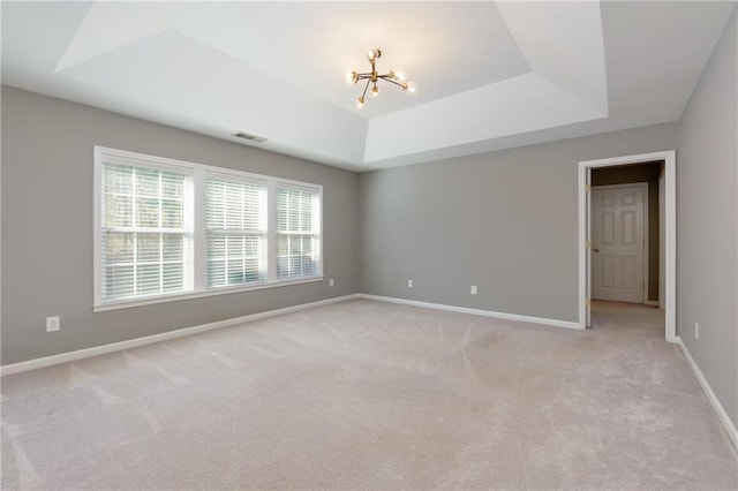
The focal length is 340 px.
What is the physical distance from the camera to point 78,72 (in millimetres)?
2807

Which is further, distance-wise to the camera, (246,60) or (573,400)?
(246,60)

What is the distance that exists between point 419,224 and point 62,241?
15.1ft

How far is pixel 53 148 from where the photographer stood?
10.4ft

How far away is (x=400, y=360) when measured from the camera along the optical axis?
3232 mm

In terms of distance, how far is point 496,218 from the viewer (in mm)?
5027

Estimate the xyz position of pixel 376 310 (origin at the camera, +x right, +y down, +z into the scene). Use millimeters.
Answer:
(121, 1049, 5457)

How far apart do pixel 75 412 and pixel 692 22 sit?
4.69 meters

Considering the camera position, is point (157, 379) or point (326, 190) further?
point (326, 190)

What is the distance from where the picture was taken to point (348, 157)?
18.0ft

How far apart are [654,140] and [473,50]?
2.47 meters

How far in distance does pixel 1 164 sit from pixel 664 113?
6327 mm

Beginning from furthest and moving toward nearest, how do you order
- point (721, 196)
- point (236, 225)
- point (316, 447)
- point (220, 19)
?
point (236, 225)
point (220, 19)
point (721, 196)
point (316, 447)

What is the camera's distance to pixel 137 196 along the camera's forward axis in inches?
147

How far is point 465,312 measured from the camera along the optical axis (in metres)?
5.26

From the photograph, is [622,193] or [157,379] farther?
[622,193]

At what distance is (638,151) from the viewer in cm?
398

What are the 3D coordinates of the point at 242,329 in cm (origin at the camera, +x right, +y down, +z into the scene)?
(-163, 108, 438)

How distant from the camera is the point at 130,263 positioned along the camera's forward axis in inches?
145

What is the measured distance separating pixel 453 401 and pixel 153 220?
3.65 m

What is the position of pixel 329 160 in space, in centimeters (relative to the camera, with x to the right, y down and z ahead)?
(-66, -141, 564)

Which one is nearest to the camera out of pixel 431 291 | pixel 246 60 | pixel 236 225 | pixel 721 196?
pixel 721 196

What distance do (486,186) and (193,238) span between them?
4130mm
